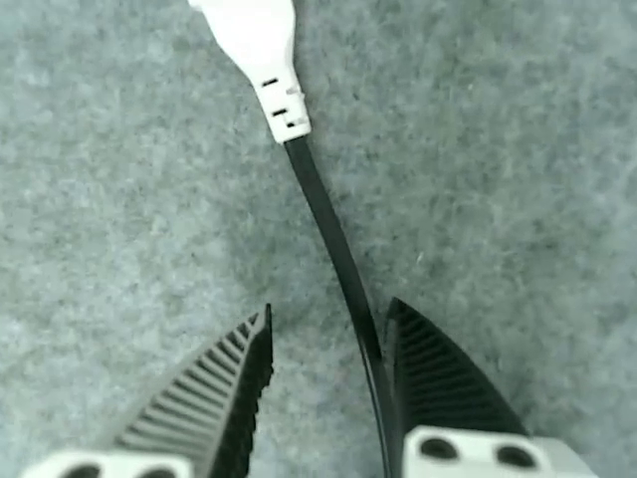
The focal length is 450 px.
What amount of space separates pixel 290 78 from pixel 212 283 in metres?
0.056

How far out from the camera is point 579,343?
0.415ft

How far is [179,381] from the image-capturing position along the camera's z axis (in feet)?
0.303

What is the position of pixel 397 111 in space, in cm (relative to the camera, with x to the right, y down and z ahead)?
(2.0, -3.2, 11.2)

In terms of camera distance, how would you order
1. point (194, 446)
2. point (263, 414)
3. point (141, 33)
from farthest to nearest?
point (263, 414), point (141, 33), point (194, 446)

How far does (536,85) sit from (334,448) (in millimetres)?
112

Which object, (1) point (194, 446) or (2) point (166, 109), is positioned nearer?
(1) point (194, 446)

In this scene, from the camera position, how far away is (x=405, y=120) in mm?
113

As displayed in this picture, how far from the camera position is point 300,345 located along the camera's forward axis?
124 mm

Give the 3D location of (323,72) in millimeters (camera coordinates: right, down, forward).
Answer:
(2, -41, 110)

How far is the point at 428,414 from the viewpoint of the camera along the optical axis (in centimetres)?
8.4

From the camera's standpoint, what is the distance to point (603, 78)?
113 millimetres

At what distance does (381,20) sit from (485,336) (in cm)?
8.7

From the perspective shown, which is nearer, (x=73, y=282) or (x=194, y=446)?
(x=194, y=446)

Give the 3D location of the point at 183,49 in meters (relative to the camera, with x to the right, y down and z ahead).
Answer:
(-0.032, -0.045, 0.108)

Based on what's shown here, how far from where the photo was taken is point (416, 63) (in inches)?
4.34

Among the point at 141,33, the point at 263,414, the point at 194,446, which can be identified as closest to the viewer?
the point at 194,446

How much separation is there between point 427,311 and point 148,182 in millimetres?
81

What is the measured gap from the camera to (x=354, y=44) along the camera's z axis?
0.357 feet

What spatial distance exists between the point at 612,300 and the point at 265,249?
0.316ft

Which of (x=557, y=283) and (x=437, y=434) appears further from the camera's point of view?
(x=557, y=283)

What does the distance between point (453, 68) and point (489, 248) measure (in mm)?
47

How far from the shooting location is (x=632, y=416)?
0.434 feet
